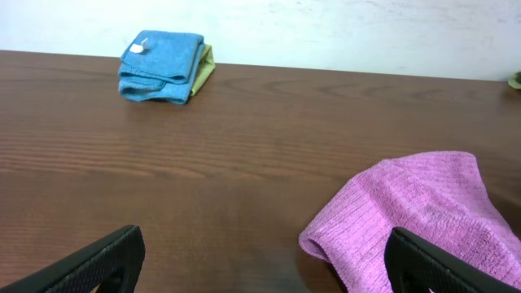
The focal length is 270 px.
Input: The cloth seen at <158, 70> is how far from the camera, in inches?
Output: 17.1 inches
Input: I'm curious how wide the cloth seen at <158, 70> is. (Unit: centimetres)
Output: 11.8 centimetres
